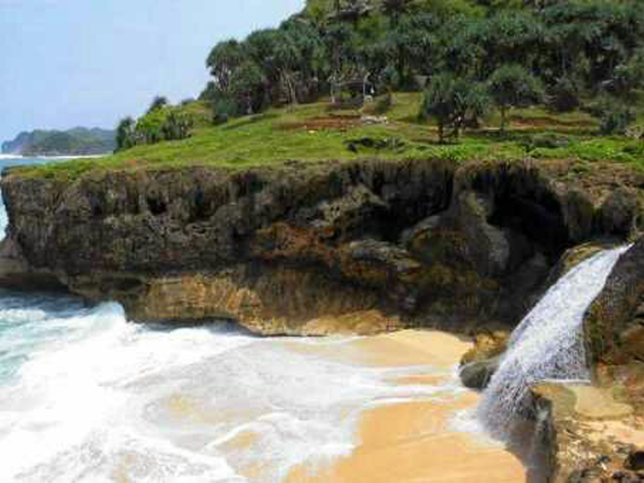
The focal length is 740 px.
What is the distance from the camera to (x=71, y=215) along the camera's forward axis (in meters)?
38.8

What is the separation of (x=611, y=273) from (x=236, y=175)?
1986 cm

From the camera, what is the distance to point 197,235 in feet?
116

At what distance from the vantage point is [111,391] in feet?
85.2

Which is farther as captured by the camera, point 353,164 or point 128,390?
point 353,164

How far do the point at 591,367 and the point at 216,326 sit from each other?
19.2 m

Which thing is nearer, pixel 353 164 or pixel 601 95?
pixel 353 164

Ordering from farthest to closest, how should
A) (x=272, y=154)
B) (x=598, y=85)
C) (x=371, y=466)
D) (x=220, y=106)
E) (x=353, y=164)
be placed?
(x=220, y=106), (x=598, y=85), (x=272, y=154), (x=353, y=164), (x=371, y=466)

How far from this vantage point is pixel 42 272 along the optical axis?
42.4 metres

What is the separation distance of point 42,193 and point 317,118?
26978 millimetres

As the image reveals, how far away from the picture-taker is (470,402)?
72.8 feet

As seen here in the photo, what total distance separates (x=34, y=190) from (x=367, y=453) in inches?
1172

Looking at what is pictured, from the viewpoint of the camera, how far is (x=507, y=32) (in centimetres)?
6150

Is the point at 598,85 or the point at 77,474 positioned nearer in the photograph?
the point at 77,474

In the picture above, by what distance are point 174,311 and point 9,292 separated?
15905 millimetres

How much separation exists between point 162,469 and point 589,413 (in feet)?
35.3

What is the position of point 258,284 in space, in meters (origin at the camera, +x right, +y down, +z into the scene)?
(-2.89, 1.97, 33.91)

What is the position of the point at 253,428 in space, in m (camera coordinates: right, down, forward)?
(-2.00, 5.49, 21.67)

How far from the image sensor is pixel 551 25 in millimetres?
68308

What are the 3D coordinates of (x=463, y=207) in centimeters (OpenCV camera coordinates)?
(568, -137, 2965)

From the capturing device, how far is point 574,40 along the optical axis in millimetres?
62464

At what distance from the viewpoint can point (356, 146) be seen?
4166 cm

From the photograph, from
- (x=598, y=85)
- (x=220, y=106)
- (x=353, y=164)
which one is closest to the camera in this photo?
(x=353, y=164)
